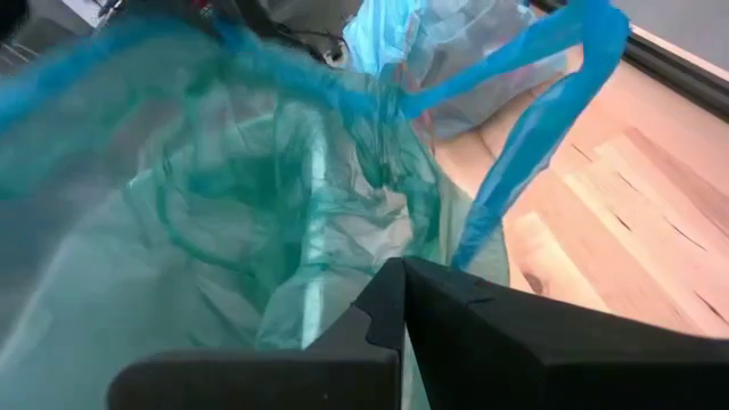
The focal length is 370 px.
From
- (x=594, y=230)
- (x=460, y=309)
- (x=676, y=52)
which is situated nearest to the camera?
(x=460, y=309)

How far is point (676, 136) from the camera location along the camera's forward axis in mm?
355

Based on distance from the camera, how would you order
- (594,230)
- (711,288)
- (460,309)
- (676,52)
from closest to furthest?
(460,309), (711,288), (594,230), (676,52)

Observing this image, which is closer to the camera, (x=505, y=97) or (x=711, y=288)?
(x=711, y=288)

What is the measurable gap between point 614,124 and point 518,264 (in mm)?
187

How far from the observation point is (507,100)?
462mm

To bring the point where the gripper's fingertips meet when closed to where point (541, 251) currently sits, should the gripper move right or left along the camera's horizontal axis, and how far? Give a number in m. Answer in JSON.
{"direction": "right", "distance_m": 0.162}

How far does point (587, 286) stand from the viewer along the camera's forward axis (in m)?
0.326

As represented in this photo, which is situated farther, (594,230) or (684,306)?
(594,230)

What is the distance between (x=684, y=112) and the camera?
36.4cm

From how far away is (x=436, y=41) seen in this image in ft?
1.465

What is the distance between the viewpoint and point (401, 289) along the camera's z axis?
8.2 cm

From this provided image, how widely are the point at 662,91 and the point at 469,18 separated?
0.728ft

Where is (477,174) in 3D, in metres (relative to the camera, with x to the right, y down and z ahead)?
(0.135, -0.039, 0.444)

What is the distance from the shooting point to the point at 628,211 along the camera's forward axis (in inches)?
13.43

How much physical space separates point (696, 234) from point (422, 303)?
347 millimetres

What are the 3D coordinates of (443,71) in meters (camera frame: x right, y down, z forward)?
(0.095, -0.167, 0.451)

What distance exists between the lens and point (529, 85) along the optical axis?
1.500 feet

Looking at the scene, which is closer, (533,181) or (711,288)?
(711,288)

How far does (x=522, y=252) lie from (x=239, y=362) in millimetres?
376

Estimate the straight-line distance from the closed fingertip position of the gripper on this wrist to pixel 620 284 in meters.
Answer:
0.296

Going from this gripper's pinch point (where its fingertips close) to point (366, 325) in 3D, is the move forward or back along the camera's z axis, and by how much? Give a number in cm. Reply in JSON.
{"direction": "back", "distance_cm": 4.4}

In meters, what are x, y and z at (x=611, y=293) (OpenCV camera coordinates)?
(0.210, 0.074, 0.314)

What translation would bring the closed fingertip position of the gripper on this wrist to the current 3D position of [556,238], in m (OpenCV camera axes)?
(0.177, 0.012, 0.252)

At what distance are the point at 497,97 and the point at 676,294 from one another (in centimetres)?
27.8

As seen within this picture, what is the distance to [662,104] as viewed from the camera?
1.241ft
